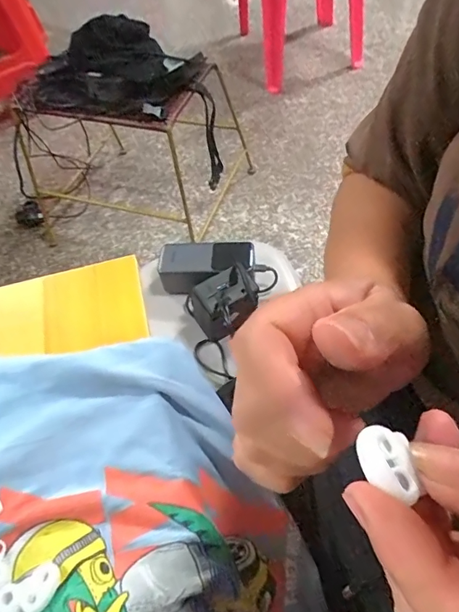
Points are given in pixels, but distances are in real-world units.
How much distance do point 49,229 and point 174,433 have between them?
1.027 metres

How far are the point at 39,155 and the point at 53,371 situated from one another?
102.1 centimetres

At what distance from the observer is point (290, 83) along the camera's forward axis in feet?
4.922

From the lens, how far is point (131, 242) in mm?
1099

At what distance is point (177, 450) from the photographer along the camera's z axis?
0.848 feet

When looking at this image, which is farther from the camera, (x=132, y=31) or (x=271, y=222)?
(x=271, y=222)

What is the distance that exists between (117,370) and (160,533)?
3.92 inches

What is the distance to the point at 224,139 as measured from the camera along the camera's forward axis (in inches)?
50.21

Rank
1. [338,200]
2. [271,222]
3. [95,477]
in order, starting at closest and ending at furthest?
[95,477] < [338,200] < [271,222]

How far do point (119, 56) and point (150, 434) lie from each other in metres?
0.828

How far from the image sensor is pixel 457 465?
0.122 m

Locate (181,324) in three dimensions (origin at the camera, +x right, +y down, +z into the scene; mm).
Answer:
(-65, 25, 600)

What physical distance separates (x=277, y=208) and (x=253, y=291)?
646 mm

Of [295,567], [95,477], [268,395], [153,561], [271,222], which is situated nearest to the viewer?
[268,395]

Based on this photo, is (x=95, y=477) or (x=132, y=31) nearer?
(x=95, y=477)

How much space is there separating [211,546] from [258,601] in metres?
0.063

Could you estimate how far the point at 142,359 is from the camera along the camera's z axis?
0.290 metres

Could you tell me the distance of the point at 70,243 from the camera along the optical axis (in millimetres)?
1122

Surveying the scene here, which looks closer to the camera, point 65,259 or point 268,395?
point 268,395

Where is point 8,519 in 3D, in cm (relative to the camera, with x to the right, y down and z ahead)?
(-12.1, 11.6, 23.9)

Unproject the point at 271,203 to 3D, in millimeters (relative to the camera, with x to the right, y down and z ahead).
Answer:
(110, -266, 1140)

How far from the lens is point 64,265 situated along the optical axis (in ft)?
3.626

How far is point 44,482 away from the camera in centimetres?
25.2
